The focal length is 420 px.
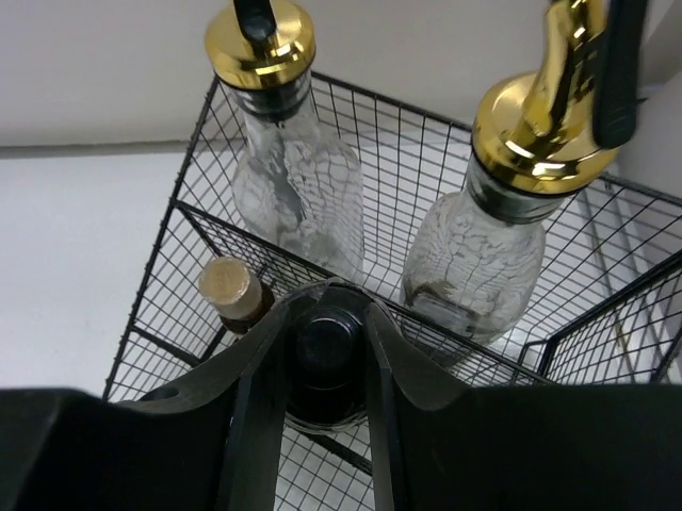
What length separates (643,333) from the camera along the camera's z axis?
14.66 inches

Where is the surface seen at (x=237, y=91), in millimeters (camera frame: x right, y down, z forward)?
(-34, -54, 136)

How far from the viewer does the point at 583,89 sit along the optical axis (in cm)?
8.6

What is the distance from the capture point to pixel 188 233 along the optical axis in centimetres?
45.5

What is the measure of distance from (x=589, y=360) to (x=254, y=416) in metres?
0.385

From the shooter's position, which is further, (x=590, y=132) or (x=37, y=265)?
(x=37, y=265)

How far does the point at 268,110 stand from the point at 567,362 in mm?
331

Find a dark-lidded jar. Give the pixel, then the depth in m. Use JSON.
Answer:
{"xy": [327, 357], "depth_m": 0.132}

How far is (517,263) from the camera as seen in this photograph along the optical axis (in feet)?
0.511

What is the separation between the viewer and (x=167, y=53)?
1.376 ft

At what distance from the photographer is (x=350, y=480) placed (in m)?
0.343

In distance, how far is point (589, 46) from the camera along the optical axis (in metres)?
0.080

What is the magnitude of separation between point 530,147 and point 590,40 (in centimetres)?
2.6

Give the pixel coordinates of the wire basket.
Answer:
(181, 208)

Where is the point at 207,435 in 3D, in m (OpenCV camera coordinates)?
(-0.017, 0.023, 0.053)

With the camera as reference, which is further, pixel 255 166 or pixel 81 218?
pixel 81 218

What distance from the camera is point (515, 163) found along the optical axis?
0.336ft

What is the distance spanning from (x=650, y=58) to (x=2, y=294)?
72.0 centimetres

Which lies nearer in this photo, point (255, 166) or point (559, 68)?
point (559, 68)
